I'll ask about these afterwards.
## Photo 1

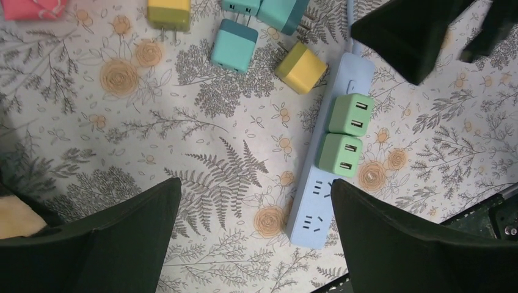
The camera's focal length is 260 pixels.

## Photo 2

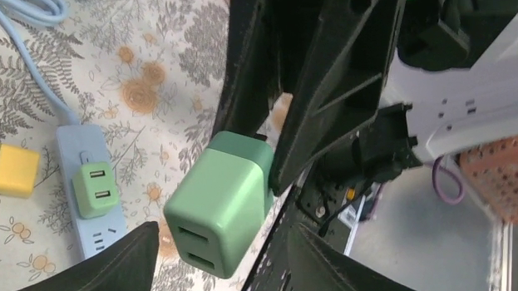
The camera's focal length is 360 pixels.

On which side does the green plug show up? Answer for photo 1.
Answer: right
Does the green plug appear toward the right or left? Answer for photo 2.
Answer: left
